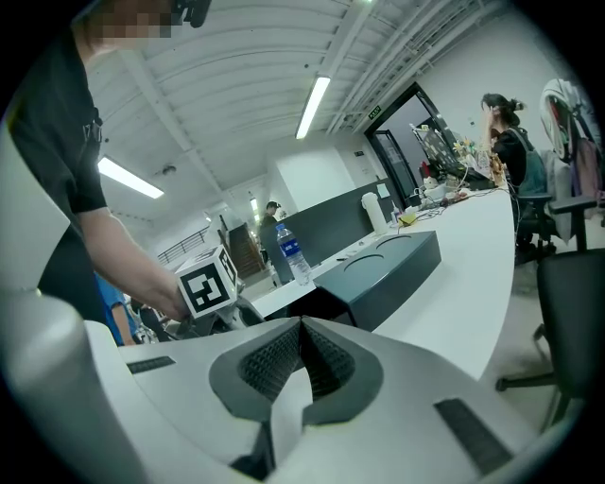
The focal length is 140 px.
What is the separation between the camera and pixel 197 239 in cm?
313.6

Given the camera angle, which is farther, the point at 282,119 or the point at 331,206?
the point at 282,119

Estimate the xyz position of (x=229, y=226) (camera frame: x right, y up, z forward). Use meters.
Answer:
(-1.896, 0.464, 3.408)

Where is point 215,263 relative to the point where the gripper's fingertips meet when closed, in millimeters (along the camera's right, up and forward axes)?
(-104, 29, 57)

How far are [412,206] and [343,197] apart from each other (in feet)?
1.638

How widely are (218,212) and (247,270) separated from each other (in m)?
1.687

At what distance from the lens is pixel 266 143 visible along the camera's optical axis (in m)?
2.359

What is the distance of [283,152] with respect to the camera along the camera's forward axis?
7.996 ft

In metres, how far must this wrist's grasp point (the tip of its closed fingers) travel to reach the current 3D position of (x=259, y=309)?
0.416

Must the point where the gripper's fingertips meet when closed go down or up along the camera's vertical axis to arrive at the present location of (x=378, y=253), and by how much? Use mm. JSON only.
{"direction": "up", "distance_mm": 33}

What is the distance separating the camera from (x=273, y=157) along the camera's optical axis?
7.871 ft

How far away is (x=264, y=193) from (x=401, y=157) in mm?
3761

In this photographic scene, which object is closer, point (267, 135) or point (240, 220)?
point (267, 135)

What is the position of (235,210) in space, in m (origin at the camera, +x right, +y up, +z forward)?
(-1.719, 0.873, 3.398)

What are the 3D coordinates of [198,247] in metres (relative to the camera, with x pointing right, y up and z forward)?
(-2.633, -0.067, 3.148)

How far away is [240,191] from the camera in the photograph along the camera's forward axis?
11.251ft

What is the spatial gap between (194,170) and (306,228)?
9.128 ft

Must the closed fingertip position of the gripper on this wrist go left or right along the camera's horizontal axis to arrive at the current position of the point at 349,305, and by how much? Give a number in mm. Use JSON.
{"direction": "right", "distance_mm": 68}

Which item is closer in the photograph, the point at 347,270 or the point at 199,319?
the point at 199,319

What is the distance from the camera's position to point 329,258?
63.5 centimetres

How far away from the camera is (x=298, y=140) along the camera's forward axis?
2.511m

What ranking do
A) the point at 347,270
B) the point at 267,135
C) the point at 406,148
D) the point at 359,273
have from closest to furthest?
1. the point at 359,273
2. the point at 347,270
3. the point at 267,135
4. the point at 406,148

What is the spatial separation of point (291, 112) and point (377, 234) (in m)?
2.519

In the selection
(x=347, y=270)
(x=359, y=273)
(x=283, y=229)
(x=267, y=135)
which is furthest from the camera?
(x=267, y=135)

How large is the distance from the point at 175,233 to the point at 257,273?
2.429 m

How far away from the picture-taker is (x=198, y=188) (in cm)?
265.2

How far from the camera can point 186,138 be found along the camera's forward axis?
1301mm
